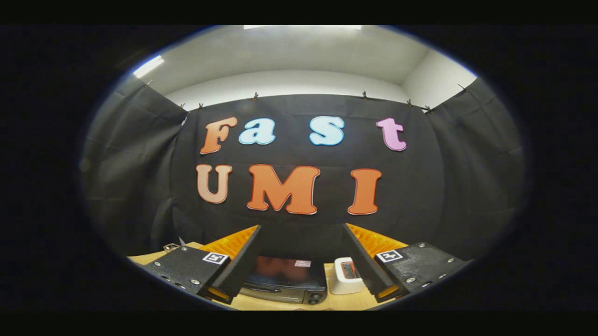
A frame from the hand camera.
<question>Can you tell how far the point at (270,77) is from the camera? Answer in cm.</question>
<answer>Estimated at 185.0cm.</answer>
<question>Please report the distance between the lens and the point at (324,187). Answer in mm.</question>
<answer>786mm.</answer>
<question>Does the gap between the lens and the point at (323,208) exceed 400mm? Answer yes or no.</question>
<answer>Yes</answer>
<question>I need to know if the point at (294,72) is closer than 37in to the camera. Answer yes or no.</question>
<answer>No</answer>
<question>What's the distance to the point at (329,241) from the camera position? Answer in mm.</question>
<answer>About 738mm.</answer>
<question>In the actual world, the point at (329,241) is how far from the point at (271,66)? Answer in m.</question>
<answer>That's roughly 2.698m.</answer>
